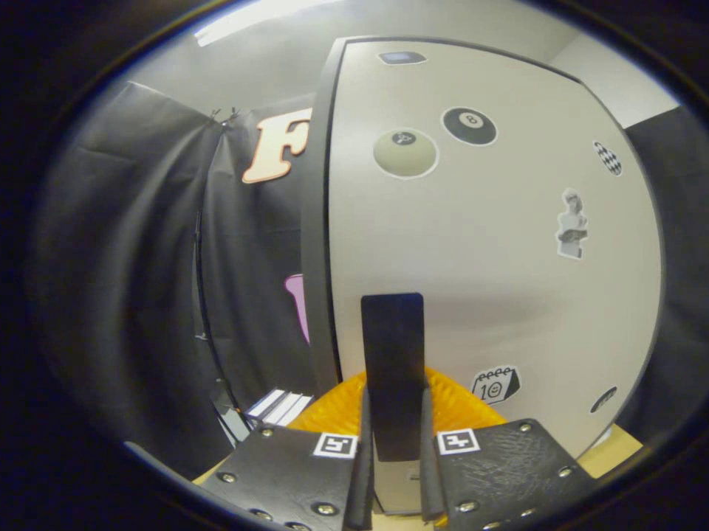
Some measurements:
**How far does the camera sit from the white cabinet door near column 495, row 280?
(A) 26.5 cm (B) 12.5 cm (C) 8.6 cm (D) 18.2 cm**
B

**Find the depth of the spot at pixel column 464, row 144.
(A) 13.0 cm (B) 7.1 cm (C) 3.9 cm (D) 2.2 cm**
A

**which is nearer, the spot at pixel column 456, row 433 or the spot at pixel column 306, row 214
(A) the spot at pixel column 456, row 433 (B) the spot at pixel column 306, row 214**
A

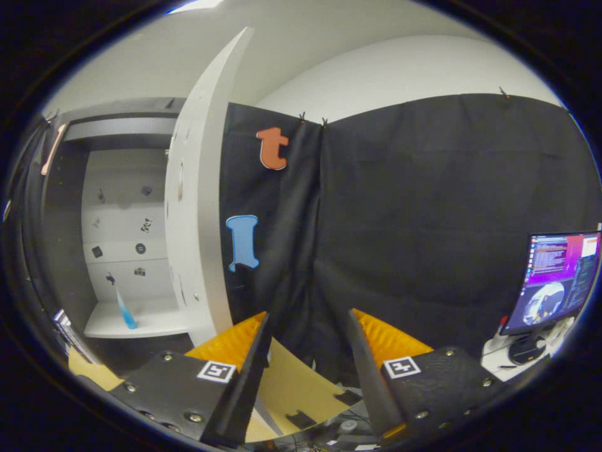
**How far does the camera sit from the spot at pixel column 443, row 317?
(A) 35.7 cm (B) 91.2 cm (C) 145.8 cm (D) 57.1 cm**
D

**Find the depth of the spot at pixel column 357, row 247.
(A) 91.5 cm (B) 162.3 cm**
A

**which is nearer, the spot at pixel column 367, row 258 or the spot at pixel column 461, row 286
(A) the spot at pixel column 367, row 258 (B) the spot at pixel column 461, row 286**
B

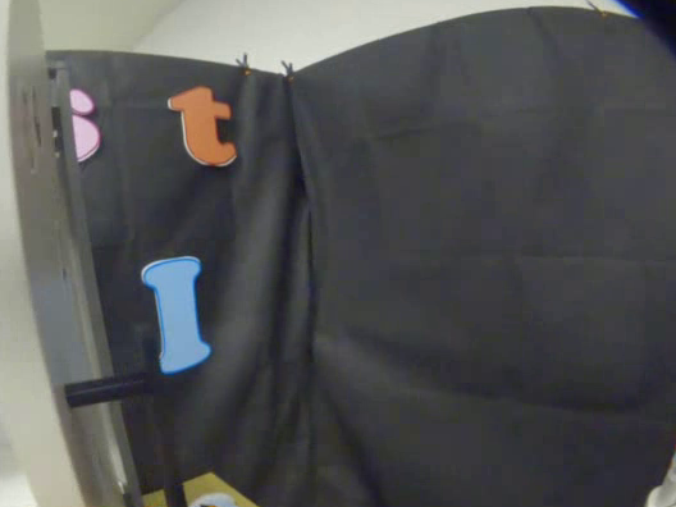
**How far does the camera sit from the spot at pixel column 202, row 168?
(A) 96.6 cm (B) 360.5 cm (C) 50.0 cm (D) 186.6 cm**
A

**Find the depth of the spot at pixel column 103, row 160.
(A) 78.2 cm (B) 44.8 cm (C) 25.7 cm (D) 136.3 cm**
A

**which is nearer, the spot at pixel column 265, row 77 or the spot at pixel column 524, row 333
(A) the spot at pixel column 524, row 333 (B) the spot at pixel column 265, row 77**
A

